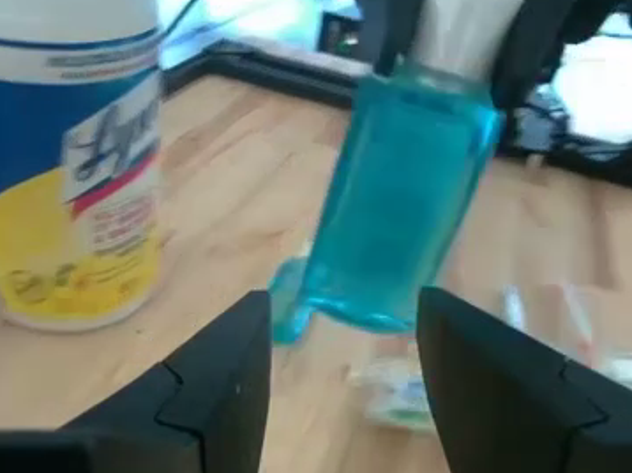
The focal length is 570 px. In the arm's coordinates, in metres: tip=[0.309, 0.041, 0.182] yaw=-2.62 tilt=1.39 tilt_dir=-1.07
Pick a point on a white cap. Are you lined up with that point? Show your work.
White cap: pixel (474, 6)
Spot straight below the gripper: below the image
Offset right in the image: about 0.019 m
Offset up in the image: about 0.040 m
Image right, in the arm's axes = (cos(yaw), sin(yaw)) = (cos(-2.62), sin(-2.62)) = (-0.867, -0.498)
Image up, in the arm's axes = (-sin(yaw), cos(yaw)) = (0.498, -0.867)
Move = offset right * image right + offset up * image up = 0.019 * (-0.867, -0.498) + 0.040 * (0.498, -0.867) = (0.003, -0.044) m
New position = tip + move = (0.309, 0.041) + (0.003, -0.044) = (0.312, -0.003) m
Length of the move = sqrt(0.003^2 + (-0.044)^2) = 0.044 m
Lined up (within 0.02 m)? 0.044 >= 0.02, so no
